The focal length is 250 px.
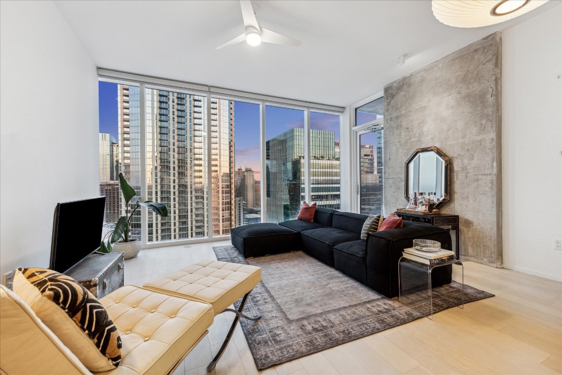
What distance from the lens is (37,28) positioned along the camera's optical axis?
2.12 m

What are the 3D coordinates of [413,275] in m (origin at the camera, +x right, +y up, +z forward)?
(1.21, -0.80, 2.24)

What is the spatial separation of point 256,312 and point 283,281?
0.70 m

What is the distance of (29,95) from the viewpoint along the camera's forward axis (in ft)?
6.37

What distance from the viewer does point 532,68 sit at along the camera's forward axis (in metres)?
2.90

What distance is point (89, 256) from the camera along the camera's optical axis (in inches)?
91.3

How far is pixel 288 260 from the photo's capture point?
3.50m

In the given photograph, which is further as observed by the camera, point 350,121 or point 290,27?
point 350,121

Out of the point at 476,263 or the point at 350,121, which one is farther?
the point at 350,121

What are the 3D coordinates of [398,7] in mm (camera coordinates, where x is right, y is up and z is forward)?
(1259, 1926, 2629)

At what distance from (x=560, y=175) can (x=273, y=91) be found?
441 cm

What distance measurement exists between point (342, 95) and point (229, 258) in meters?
4.07

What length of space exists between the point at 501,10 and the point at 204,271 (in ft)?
9.81

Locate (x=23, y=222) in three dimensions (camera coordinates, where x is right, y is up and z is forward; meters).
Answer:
(-1.93, -0.26, 1.84)

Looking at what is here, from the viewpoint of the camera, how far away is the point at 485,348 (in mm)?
1633

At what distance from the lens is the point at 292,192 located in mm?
5762

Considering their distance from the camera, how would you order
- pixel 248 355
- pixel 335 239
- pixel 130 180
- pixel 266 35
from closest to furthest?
1. pixel 248 355
2. pixel 266 35
3. pixel 335 239
4. pixel 130 180

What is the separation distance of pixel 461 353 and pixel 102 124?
17.2 feet

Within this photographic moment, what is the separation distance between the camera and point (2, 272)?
160 cm

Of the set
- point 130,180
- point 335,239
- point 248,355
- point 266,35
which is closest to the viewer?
point 248,355

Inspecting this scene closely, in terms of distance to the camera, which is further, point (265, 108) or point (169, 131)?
point (265, 108)

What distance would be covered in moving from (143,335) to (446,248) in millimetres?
2794

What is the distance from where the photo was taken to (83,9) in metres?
2.59
